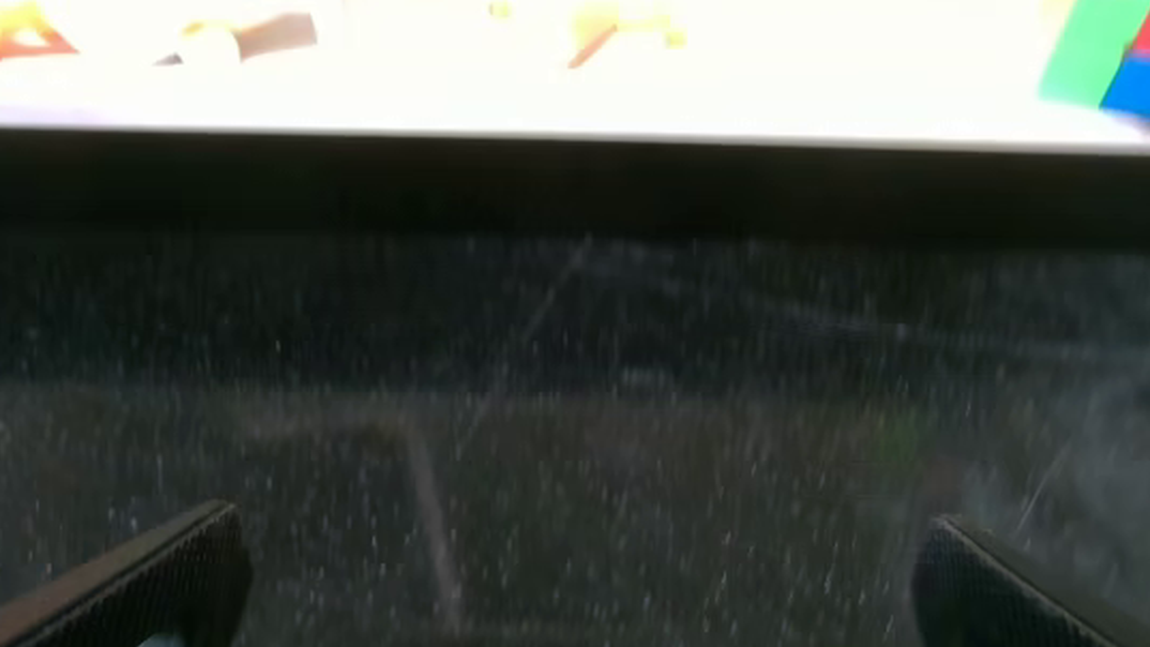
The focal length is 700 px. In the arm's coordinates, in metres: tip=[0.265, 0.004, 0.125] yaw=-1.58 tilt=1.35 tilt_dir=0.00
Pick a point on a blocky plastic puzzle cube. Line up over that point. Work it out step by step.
Blocky plastic puzzle cube: at (1144, 28)
Going straight down, the gripper lands: below the image
Offset right in the image ≈ 0.203 m
Offset up in the image ≈ 0.211 m
Image right, in the arm's axes = (cos(yaw), sin(yaw)) = (cos(-1.58), sin(-1.58)) = (-0.009, -1.000)
Image up, in the arm's axes = (-sin(yaw), cos(yaw)) = (1.000, -0.009)
Move = offset right * image right + offset up * image up = 0.203 * (-0.009, -1.000) + 0.211 * (1.000, -0.009) = (0.209, -0.205) m
Goal = tip + move = (0.265, 0.004) + (0.209, -0.205) = (0.474, -0.201) m
Length of the move = sqrt(0.209^2 + (-0.205)^2) = 0.293 m
Already lined up (within 0.02 m)? 0.293 >= 0.02, so no
